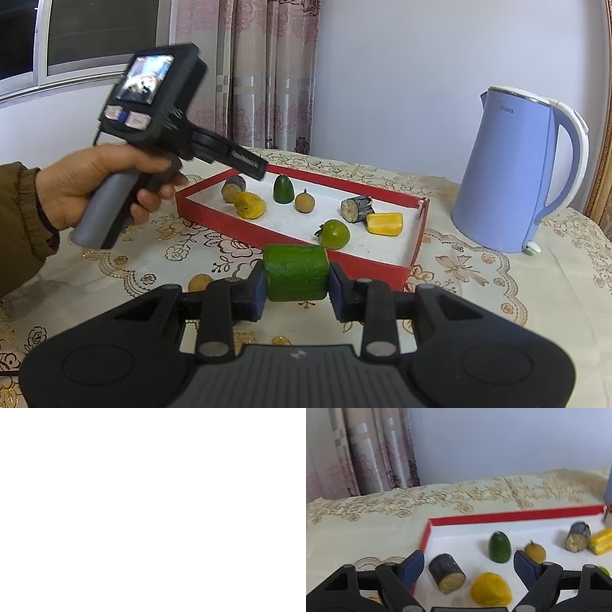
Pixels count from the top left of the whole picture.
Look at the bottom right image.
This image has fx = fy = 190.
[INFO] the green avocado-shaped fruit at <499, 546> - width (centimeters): 2.9
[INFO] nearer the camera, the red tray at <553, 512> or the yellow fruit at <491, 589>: yellow fruit
